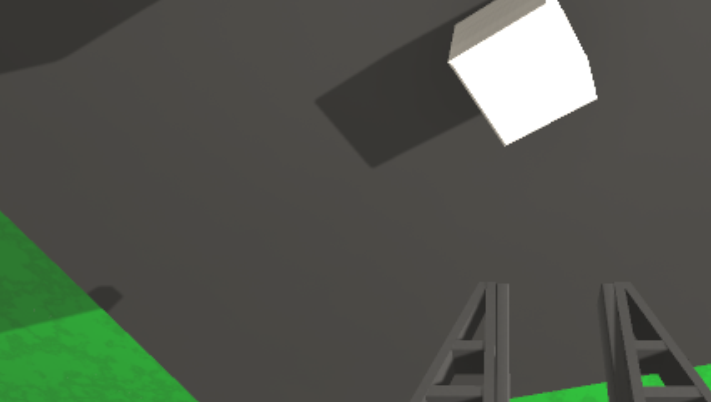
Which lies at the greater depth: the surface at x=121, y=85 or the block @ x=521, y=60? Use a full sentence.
Of the surface at x=121, y=85 and the block @ x=521, y=60, the more distant from the viewpoint is the surface at x=121, y=85.
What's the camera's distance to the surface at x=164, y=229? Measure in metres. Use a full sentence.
Looking through the camera, the surface at x=164, y=229 is about 0.284 metres away.
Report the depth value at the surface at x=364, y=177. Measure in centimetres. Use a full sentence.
Seen from the camera, the surface at x=364, y=177 lies at a depth of 24.6 centimetres.
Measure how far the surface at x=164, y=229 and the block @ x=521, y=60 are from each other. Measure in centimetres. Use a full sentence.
Taking depth into account, the surface at x=164, y=229 and the block @ x=521, y=60 are 17.8 centimetres apart.
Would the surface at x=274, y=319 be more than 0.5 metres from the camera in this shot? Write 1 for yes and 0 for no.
0
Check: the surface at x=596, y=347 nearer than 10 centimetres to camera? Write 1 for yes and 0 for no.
0
